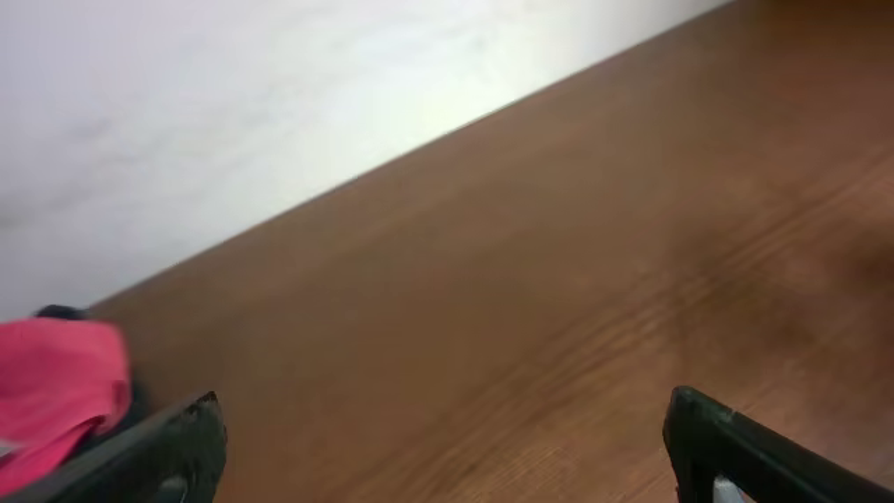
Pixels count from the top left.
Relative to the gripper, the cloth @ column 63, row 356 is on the left.
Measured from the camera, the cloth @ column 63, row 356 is 293mm away.
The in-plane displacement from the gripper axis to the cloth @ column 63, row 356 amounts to 251mm to the left and 118mm down.
